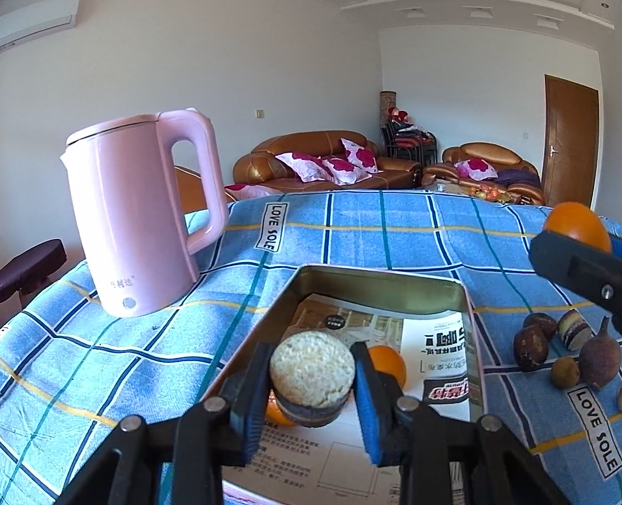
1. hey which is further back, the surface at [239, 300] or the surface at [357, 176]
surface at [357, 176]
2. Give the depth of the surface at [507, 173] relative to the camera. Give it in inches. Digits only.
106.5
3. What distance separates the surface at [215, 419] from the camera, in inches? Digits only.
2.6
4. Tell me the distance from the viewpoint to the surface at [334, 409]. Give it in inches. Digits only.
3.6
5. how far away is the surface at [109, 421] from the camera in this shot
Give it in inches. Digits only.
5.4
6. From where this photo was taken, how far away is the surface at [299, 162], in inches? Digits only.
89.3
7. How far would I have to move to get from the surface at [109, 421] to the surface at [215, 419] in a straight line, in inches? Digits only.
6.1
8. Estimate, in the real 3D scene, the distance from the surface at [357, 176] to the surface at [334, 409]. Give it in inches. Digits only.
102.6
